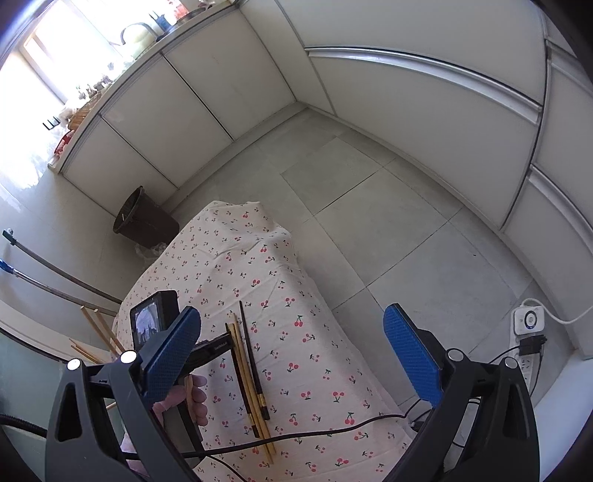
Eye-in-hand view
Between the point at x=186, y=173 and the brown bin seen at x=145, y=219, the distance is 35.6 centimeters.
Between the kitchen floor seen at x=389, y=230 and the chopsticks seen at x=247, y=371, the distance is 50.3 centimeters.
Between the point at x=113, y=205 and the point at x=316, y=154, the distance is 112.2 centimeters.
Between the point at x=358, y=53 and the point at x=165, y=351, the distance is 65.3 centimeters.
